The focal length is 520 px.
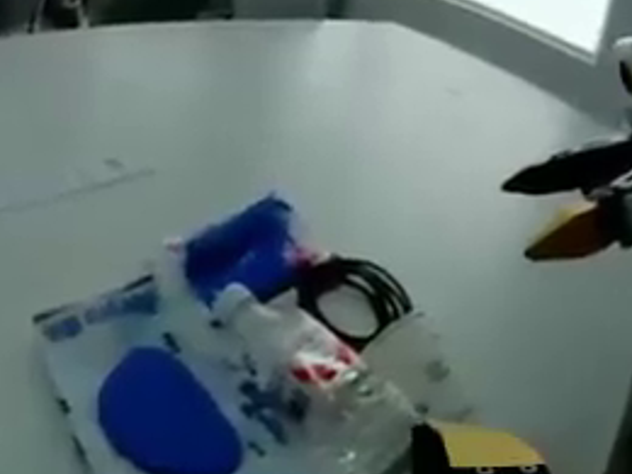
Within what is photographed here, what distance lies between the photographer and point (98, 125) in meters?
0.623

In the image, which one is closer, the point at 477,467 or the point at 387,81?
the point at 477,467

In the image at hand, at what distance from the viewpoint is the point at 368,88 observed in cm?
97.9

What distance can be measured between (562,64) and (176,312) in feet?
7.059

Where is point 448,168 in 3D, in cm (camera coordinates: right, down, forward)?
(20.4, -9.6, 76.0)

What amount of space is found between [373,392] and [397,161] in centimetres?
44.0

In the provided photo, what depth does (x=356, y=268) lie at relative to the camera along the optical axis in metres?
0.498

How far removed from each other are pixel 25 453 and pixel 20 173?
34.5cm

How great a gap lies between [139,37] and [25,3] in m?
0.787

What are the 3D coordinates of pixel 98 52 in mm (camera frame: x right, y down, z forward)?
(-396, -348, 861)

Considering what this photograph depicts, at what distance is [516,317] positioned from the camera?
517 millimetres

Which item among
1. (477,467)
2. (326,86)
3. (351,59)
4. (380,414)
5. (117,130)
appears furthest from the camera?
(351,59)

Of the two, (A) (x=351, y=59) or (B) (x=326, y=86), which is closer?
(B) (x=326, y=86)

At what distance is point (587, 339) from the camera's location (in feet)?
1.696

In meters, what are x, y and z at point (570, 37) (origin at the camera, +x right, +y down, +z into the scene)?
(1.182, -0.799, 1.966)

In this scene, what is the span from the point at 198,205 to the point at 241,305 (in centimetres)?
17.8

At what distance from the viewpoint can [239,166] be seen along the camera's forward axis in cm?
61.4

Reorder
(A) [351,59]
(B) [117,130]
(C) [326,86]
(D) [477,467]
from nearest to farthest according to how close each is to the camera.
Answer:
(D) [477,467]
(B) [117,130]
(C) [326,86]
(A) [351,59]

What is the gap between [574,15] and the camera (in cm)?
191.4

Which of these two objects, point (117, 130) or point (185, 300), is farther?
point (117, 130)

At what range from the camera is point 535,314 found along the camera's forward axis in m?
0.531

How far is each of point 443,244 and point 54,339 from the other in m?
0.424

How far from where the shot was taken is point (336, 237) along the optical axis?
0.545 m
